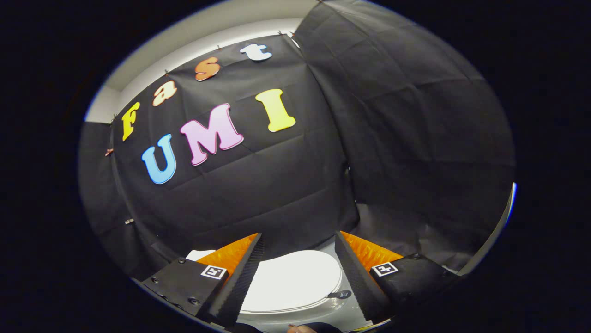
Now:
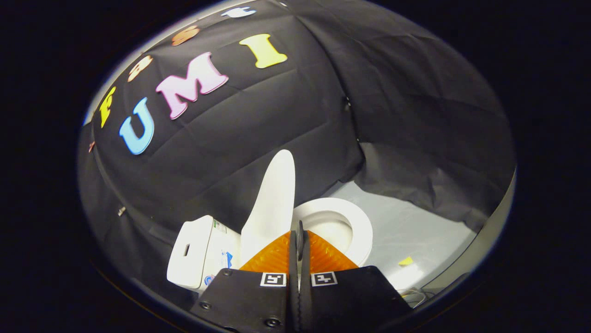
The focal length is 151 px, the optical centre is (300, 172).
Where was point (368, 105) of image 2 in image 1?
[364, 170]
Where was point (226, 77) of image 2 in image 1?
[242, 137]
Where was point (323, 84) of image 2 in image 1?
[326, 151]
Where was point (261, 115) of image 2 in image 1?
[269, 177]
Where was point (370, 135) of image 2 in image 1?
[365, 198]
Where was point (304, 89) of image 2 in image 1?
[308, 156]
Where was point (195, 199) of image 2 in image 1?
[203, 234]
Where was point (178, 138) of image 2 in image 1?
[196, 183]
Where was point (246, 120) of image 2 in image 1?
[256, 180]
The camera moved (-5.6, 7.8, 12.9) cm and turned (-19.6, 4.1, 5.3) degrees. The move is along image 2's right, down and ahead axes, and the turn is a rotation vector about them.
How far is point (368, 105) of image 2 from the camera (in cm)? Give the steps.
Match in image 1: (364, 170)
Lens distortion: too large to triangulate
Estimated depth ≈ 65.6 cm
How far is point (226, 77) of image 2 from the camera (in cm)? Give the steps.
Match in image 1: (242, 137)
Lens distortion: too large to triangulate
Estimated depth ≈ 51.0 cm
